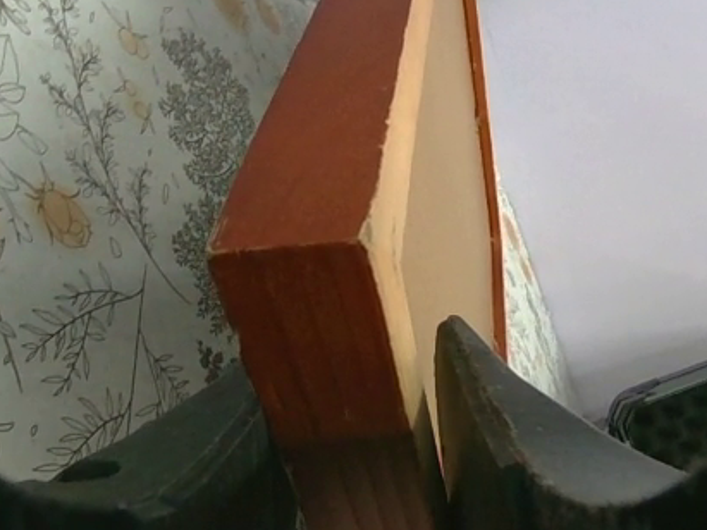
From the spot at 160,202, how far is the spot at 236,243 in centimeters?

19.1 centimeters.

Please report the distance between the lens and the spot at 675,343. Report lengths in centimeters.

69.8 centimeters.

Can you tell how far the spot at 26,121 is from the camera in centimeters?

22.3 centimeters.

